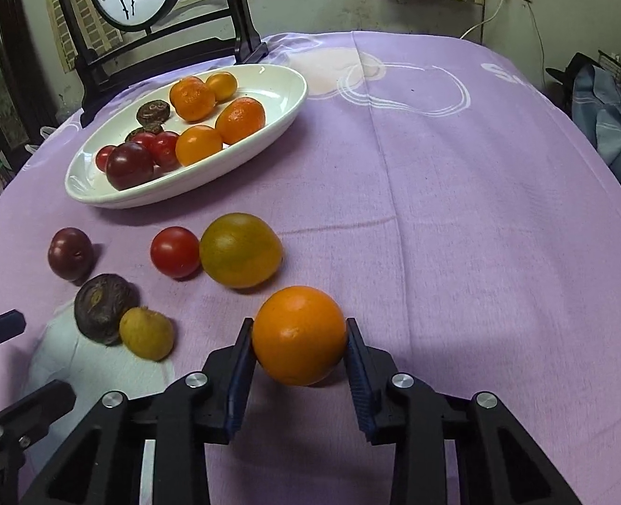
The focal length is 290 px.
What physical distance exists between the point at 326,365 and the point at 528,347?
0.339 feet

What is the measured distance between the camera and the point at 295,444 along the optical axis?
0.102 metres

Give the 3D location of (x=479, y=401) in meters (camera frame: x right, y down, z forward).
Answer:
(0.047, 0.041, 0.062)

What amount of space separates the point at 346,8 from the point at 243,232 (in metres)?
1.028

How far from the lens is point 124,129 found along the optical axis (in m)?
0.281

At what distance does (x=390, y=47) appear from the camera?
34.6cm

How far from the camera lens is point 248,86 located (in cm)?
29.7

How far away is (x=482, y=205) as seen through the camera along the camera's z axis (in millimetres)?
163

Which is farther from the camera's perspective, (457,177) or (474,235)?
(457,177)

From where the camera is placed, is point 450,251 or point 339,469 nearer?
point 339,469

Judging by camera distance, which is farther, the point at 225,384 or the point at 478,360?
the point at 478,360

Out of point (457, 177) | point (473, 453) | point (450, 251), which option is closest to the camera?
point (473, 453)

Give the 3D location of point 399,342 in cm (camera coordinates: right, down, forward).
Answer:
(4.1, 4.1, 12.4)

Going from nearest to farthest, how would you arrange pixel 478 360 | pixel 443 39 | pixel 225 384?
1. pixel 225 384
2. pixel 478 360
3. pixel 443 39

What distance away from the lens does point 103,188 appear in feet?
0.712

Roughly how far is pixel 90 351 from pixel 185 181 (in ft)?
0.414

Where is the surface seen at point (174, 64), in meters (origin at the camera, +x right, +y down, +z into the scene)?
(-0.231, -0.327, 0.380)

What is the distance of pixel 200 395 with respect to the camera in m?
0.069

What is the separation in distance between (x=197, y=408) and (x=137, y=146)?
0.197 meters

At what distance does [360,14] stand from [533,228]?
994 mm

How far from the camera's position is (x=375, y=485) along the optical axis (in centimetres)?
8.7

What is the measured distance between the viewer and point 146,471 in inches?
3.41

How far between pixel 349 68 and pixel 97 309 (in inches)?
13.84
